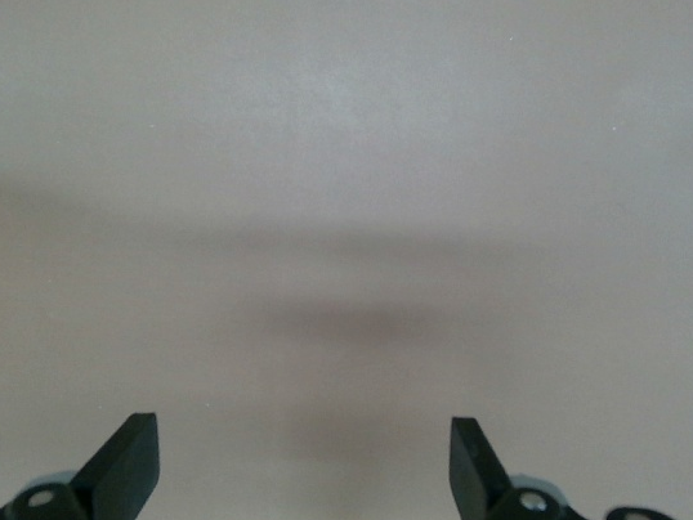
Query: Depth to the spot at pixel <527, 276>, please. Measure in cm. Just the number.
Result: 58.0
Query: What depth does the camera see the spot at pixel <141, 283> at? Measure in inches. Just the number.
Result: 22.7
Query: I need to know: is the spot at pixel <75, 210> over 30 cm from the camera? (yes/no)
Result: yes
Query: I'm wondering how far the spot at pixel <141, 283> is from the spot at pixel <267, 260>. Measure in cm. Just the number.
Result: 14.5
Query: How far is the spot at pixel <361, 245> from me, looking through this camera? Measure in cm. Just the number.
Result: 57.1
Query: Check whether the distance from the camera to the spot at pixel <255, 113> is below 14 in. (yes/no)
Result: no
